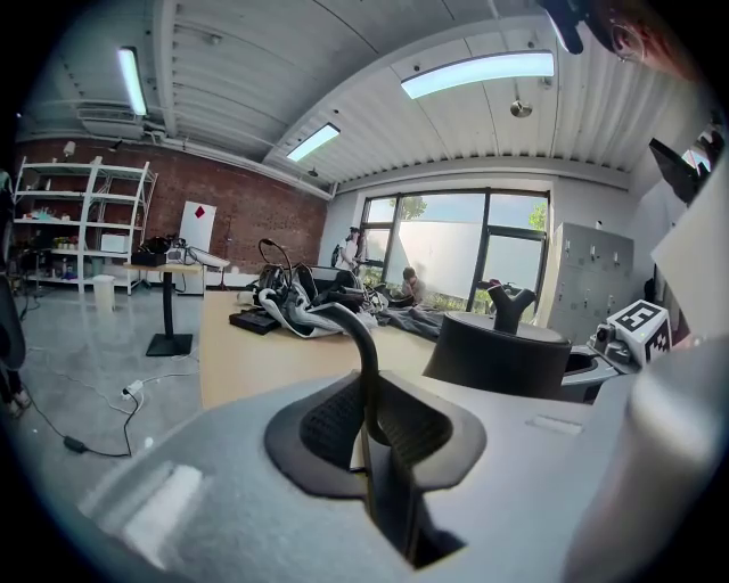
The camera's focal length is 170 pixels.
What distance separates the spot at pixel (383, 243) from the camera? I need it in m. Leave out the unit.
3.458
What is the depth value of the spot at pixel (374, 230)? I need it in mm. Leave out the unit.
3621
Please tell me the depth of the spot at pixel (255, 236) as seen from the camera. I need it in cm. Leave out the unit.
309.5
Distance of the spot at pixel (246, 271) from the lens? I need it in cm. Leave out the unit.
309.8
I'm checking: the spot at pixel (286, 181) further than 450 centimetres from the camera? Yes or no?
no
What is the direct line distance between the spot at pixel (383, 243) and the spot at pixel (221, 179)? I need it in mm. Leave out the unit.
3432
